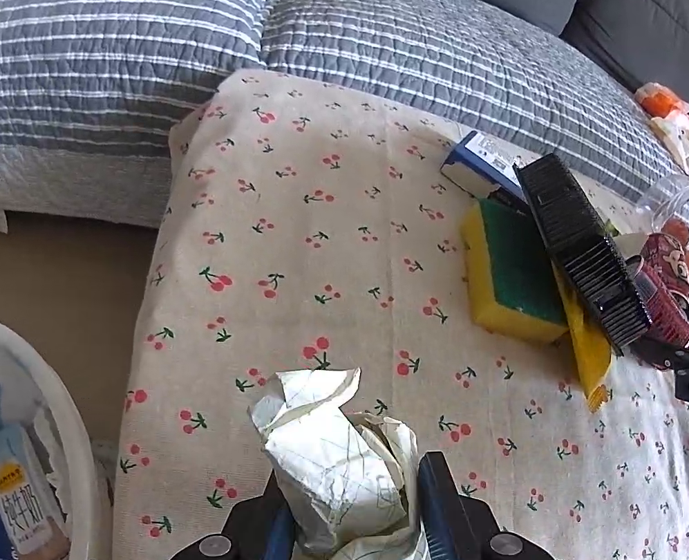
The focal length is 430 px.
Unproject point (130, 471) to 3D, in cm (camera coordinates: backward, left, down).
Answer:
(-14.6, 9.0, 7.5)

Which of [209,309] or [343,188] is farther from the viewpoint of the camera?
[343,188]

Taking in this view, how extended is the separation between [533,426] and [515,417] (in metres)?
0.01

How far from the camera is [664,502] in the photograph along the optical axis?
0.667ft

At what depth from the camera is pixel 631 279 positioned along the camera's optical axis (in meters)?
0.21

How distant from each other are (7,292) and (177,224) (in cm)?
44.4

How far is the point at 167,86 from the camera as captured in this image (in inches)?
13.87

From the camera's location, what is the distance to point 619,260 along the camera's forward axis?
20.7 centimetres

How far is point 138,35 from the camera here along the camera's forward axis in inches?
12.48

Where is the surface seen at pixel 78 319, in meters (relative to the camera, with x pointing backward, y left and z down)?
(-0.475, 0.347, 0.037)

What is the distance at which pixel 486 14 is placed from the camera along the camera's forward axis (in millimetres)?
603

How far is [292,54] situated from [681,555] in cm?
52.0

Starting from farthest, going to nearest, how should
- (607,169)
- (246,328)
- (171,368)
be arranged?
1. (607,169)
2. (246,328)
3. (171,368)

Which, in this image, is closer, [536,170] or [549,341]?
[549,341]

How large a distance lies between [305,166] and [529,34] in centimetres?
59.9

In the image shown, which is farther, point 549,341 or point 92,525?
point 549,341

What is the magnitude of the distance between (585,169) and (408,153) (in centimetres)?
25.4

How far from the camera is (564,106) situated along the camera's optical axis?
1.368 feet

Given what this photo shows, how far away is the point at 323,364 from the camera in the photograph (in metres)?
0.20

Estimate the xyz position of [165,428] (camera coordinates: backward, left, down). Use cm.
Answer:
(-16.2, 7.7, 6.0)

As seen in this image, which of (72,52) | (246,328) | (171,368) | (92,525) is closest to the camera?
(92,525)

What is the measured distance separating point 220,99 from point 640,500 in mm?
416

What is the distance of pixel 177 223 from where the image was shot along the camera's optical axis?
9.23 inches
